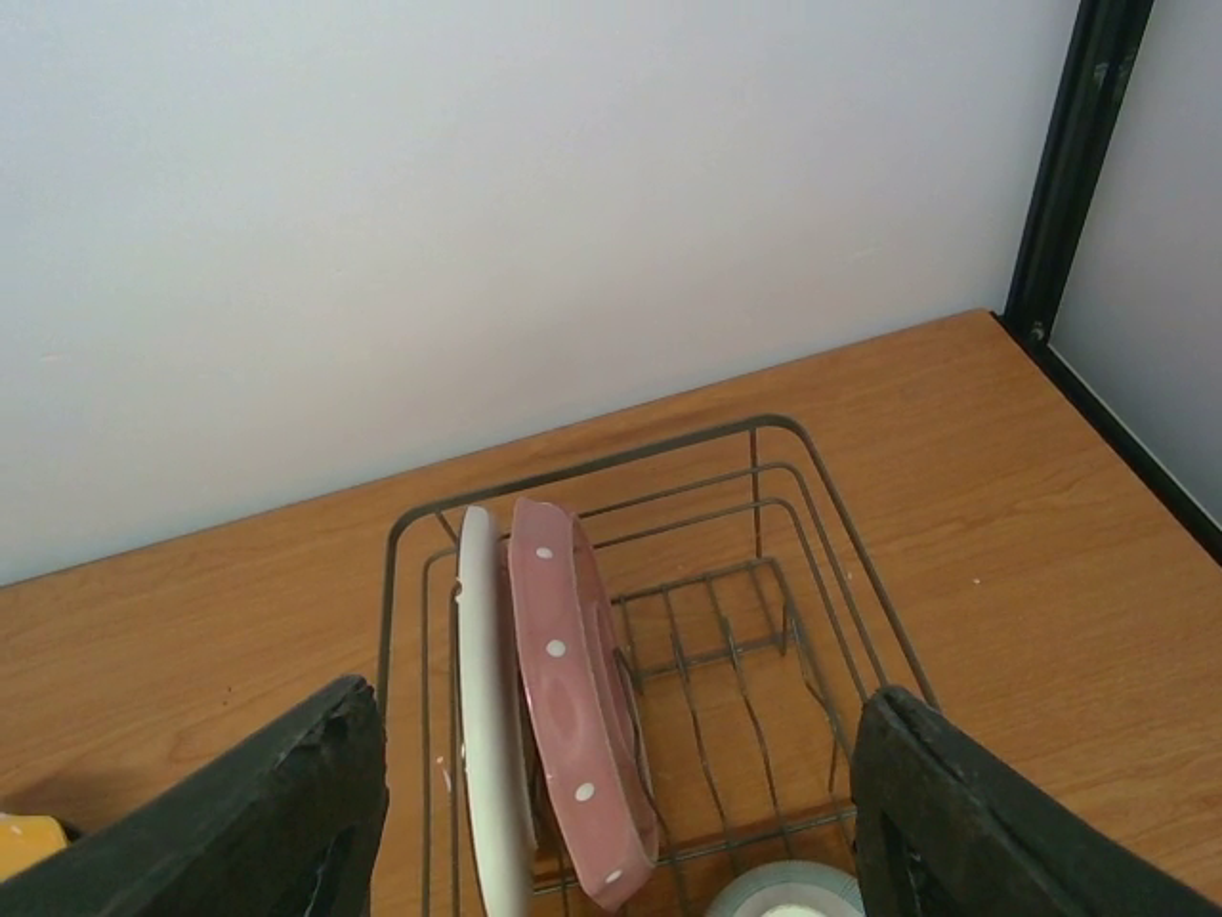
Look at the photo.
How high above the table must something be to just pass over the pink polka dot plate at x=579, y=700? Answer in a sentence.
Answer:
Measured up from the table, the highest point of the pink polka dot plate at x=579, y=700 is at 0.196 meters.
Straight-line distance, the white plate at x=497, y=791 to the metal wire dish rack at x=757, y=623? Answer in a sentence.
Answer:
The white plate at x=497, y=791 and the metal wire dish rack at x=757, y=623 are 0.250 meters apart.
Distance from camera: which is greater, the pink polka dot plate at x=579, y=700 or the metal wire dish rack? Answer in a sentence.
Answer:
In terms of distance to the camera, between the pink polka dot plate at x=579, y=700 and the metal wire dish rack the larger belongs to the metal wire dish rack.
